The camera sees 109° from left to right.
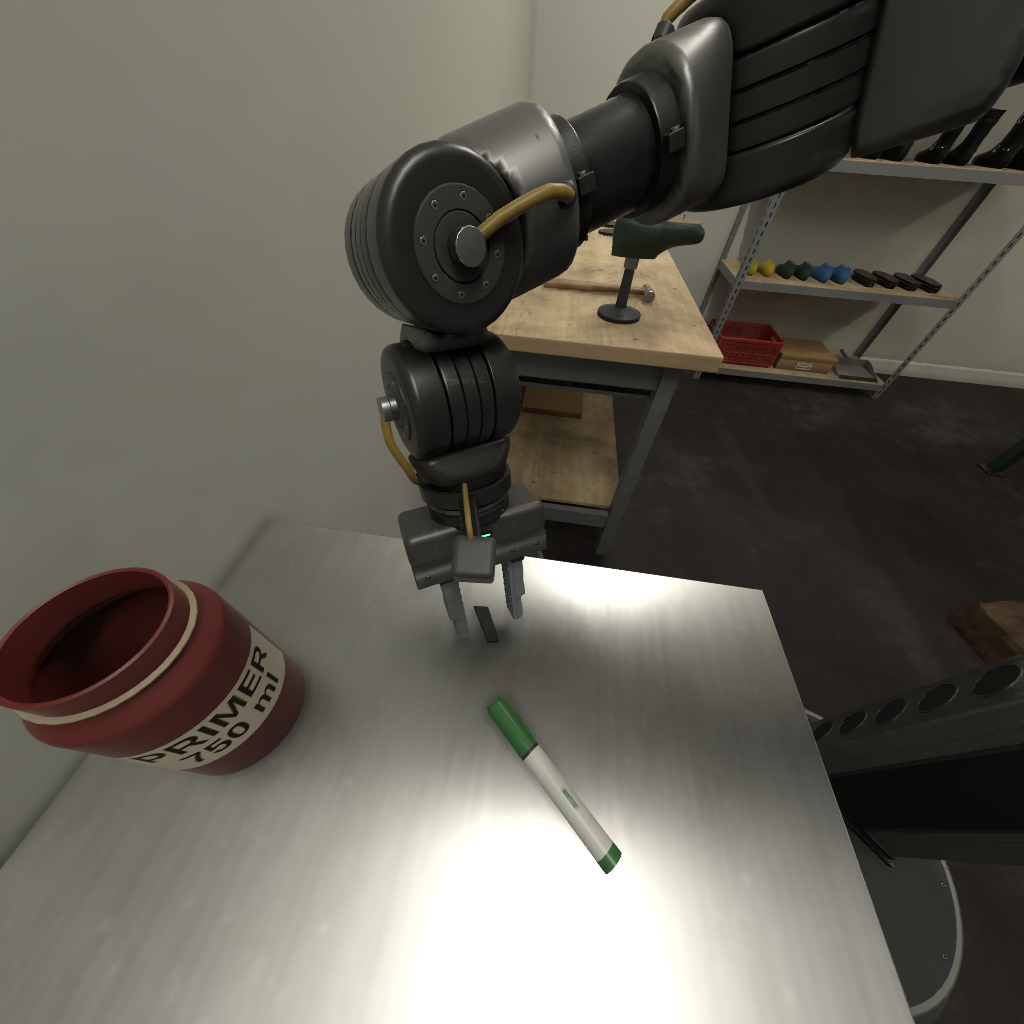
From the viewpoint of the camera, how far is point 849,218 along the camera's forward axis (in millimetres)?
2089

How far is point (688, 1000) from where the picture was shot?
223 mm

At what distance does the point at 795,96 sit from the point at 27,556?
1.765 feet

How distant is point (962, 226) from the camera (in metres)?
2.022

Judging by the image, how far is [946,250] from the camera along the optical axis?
6.993 ft

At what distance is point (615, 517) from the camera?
51.56 inches

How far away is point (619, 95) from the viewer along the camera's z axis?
0.634 feet

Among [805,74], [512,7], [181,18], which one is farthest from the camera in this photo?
[512,7]

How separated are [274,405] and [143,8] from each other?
11.65 inches

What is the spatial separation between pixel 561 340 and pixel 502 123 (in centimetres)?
70.2

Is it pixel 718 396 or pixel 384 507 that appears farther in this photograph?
pixel 718 396

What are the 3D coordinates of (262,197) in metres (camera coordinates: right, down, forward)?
(-0.264, -0.333, 0.384)

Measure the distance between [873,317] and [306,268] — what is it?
3469 millimetres

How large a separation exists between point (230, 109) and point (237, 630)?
469 mm

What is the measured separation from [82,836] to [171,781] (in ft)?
0.174

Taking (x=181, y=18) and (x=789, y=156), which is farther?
(x=181, y=18)

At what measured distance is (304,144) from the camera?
1.416 ft

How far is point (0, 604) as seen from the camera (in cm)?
23.2

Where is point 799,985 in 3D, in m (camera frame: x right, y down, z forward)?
(0.181, 0.298, 0.228)

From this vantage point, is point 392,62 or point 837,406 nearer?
point 392,62

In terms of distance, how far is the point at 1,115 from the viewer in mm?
206

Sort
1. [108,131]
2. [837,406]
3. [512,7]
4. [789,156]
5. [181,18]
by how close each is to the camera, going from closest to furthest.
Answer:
1. [789,156]
2. [108,131]
3. [181,18]
4. [512,7]
5. [837,406]

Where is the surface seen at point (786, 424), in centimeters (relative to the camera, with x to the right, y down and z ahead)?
(164.5, -52.4, 217.3)
